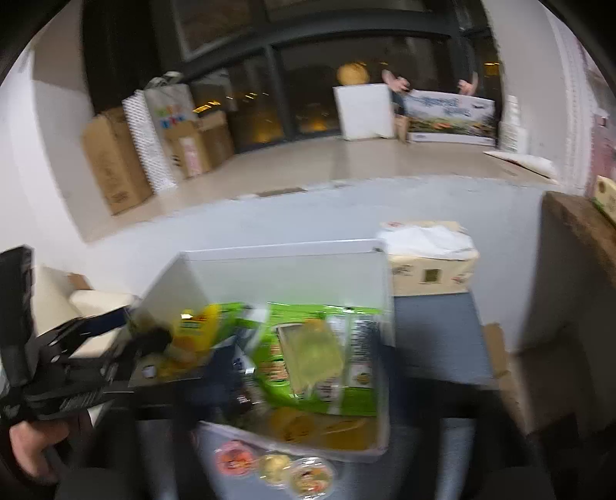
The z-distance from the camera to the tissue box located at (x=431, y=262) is 27.1 centimeters.
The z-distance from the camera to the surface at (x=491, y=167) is 35.3 centimeters.
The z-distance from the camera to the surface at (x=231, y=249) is 29.8 centimeters.
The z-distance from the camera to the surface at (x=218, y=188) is 52.0 centimeters.
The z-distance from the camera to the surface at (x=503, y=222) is 35.3 centimeters.
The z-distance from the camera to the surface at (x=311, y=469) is 15.4 centimeters.
